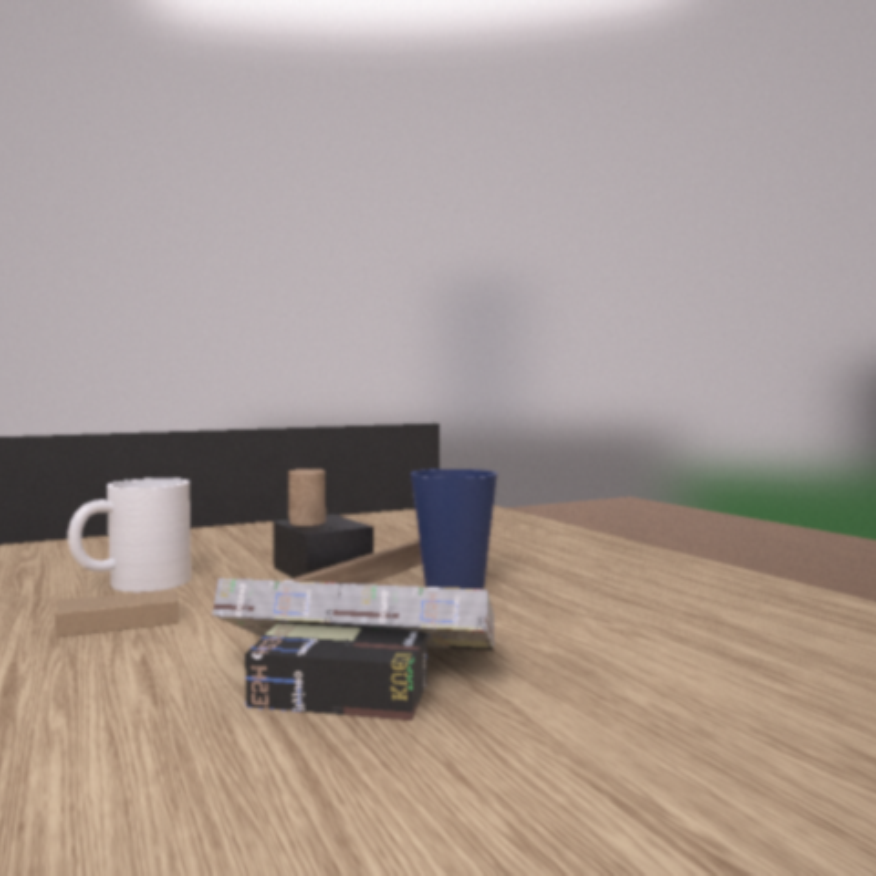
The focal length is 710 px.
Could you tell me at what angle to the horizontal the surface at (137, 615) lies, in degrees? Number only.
89
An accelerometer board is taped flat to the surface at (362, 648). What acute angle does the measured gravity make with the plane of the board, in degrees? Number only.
90
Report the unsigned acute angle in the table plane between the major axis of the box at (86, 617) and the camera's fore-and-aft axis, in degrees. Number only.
66
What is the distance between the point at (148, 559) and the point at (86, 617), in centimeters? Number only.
11.3
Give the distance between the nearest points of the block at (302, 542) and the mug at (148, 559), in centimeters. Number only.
7.8
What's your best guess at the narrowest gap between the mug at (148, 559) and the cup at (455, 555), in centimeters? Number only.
20.6
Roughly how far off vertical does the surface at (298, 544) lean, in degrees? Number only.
0
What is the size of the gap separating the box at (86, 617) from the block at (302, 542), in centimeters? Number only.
11.7
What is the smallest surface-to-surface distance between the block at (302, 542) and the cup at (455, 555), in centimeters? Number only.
5.0
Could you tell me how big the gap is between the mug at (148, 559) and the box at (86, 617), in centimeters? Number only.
6.8
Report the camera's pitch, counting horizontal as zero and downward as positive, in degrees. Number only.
4
